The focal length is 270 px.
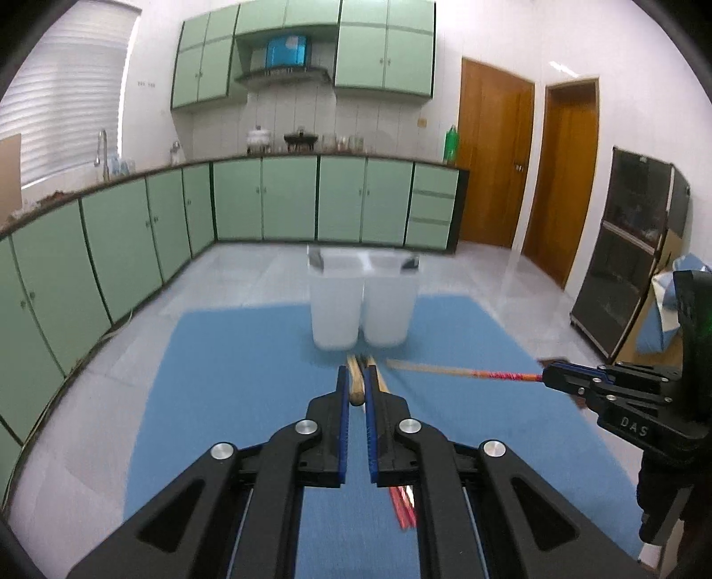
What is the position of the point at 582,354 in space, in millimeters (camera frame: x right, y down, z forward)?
(1314, 302, 1148)

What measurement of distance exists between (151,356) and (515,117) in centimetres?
344.5

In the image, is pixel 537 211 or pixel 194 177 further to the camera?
pixel 537 211

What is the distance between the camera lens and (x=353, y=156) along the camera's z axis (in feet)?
5.997

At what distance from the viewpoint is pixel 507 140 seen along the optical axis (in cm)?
207.4

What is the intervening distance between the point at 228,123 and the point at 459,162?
2.313 m

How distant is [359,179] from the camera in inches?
75.76

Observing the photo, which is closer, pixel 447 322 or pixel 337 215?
pixel 447 322

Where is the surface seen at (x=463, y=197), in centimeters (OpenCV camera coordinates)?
(87.5, -84.2, 196.4)

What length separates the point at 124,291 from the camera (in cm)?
107.4

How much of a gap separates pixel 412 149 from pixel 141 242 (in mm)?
2315

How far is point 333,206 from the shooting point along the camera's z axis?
80.29 inches

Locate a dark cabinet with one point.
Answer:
[632, 267]

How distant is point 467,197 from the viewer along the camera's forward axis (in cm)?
243.1

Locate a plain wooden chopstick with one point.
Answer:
[355,388]

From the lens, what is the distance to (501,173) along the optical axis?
2.267 metres

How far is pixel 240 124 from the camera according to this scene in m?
2.069

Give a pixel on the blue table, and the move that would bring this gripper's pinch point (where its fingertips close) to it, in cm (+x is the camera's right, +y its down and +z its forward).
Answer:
(222, 379), offset (-17.2, 6.4, 18.3)

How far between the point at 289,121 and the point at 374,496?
272.9 centimetres
